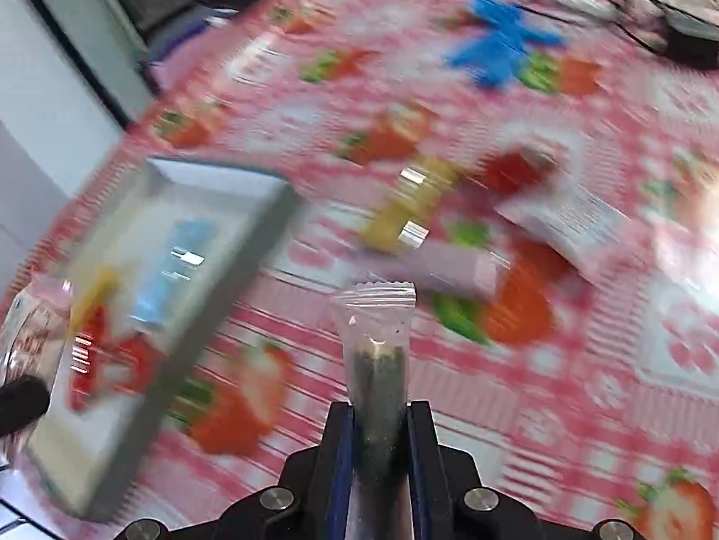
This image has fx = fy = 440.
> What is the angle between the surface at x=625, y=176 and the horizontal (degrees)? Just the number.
0
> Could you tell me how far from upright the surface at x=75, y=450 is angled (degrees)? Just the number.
89
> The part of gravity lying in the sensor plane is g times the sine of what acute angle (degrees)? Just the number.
39
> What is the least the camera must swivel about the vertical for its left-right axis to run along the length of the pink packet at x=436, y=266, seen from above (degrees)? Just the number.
23
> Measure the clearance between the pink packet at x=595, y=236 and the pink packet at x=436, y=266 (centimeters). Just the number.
2.6
